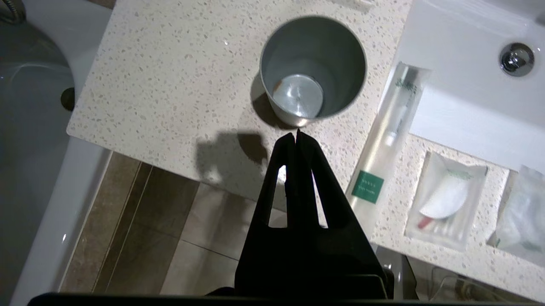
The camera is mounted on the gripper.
To grasp the green label, what opening width is needed? (Unit: cm)
Answer:
approximately 2.7 cm
What's the distance between the smaller packet and the grey cup? (Unit: cm)
Answer:
approximately 27.7 cm
